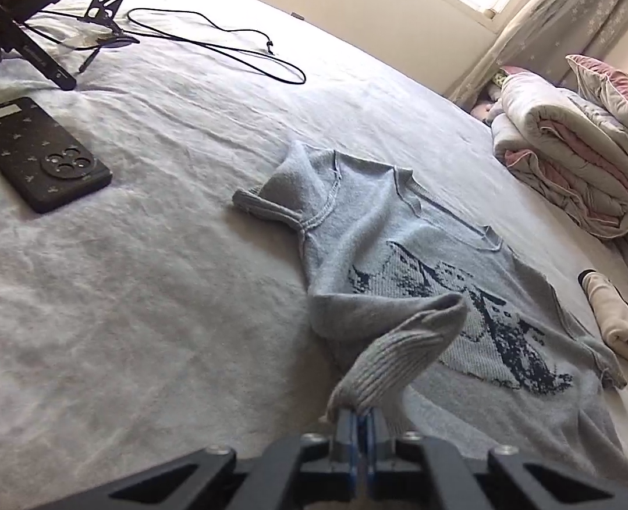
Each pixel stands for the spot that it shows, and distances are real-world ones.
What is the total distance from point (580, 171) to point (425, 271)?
95.2 cm

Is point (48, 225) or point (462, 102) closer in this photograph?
point (48, 225)

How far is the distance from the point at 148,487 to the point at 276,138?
487 millimetres

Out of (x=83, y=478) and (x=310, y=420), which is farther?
(x=310, y=420)

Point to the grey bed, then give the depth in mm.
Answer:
[131,311], 241 mm

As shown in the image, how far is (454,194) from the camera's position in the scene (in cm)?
69.9

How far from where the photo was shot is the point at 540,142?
1074 millimetres

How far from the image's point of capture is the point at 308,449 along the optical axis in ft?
0.32

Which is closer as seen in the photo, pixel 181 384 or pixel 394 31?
pixel 181 384

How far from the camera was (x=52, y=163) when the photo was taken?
0.976ft

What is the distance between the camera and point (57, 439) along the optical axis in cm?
16.4

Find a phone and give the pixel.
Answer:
(38, 160)

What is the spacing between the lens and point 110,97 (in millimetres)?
420

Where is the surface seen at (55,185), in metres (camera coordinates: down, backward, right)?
(-0.058, -0.283, -0.194)

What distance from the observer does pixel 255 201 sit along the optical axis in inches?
14.31

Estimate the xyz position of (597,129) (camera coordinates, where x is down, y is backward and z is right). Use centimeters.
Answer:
(-39.2, -102.0, 79.1)

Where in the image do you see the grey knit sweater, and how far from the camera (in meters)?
[425, 277], 0.427 meters

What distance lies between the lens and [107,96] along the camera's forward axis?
41.8 cm

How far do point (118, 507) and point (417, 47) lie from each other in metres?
2.73

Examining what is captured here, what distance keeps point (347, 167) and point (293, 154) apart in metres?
0.12
